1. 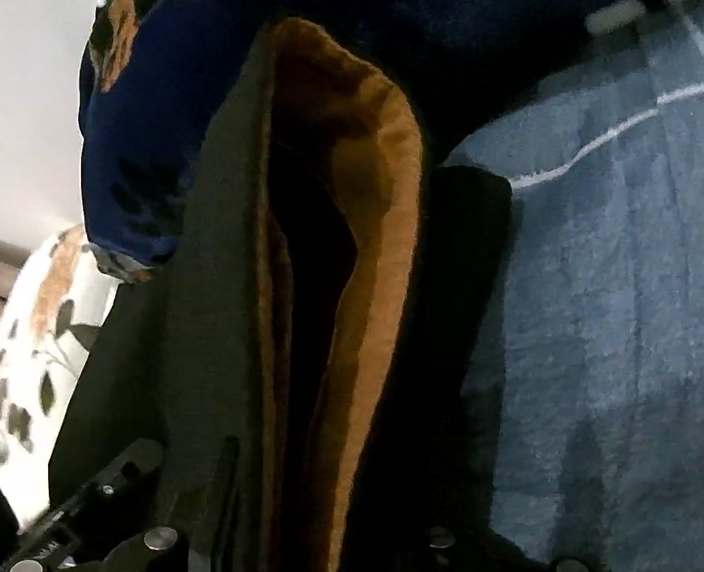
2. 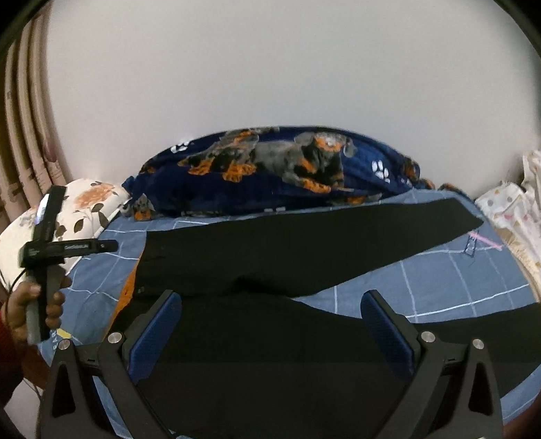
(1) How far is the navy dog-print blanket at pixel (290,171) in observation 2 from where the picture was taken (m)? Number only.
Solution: 0.442
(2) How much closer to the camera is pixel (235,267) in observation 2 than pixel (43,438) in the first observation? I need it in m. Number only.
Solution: 0.087
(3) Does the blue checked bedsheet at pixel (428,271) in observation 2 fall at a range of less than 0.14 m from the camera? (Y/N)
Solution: N
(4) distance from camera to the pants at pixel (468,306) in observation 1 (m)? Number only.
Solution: 0.110
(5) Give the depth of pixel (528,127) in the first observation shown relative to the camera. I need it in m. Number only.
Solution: 0.112
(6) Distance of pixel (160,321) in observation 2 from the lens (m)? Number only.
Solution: 0.081
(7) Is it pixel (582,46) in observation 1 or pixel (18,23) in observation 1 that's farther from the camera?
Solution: pixel (18,23) in observation 1
